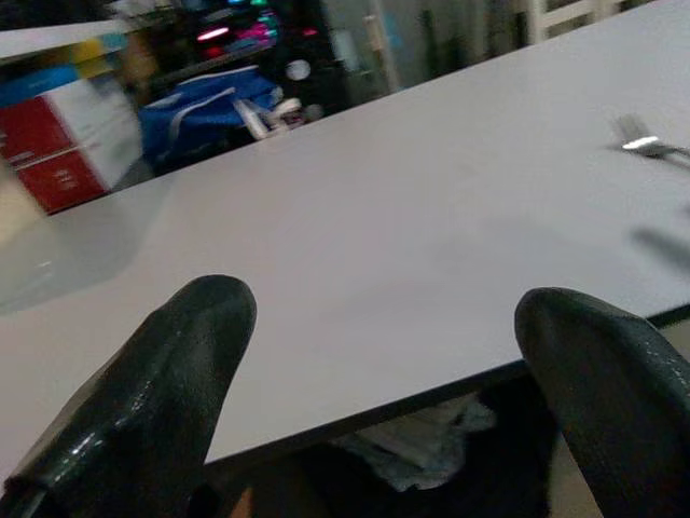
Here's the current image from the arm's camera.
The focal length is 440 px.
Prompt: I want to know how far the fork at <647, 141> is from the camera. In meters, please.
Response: That's 0.43 m.

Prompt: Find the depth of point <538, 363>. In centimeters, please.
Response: Depth: 10 cm.

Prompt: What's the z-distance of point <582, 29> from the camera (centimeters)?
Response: Its depth is about 89 cm.

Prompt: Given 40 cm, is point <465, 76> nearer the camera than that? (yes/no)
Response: no

